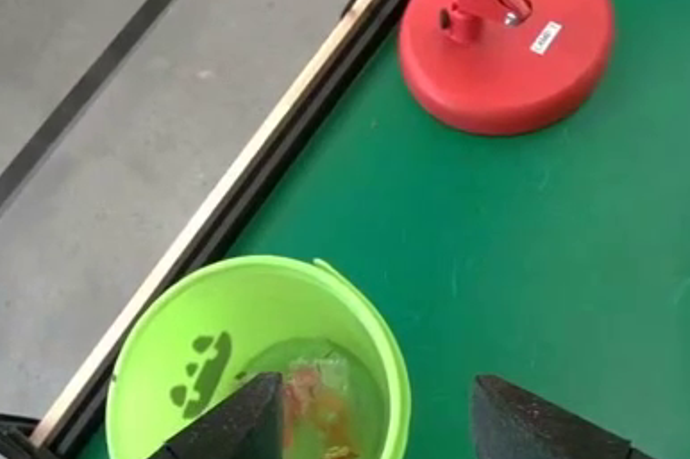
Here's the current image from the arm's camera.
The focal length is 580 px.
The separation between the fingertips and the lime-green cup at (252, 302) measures 238 mm.
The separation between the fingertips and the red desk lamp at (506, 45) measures 362 mm.
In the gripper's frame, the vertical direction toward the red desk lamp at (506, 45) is up.
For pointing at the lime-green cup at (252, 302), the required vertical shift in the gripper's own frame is down.
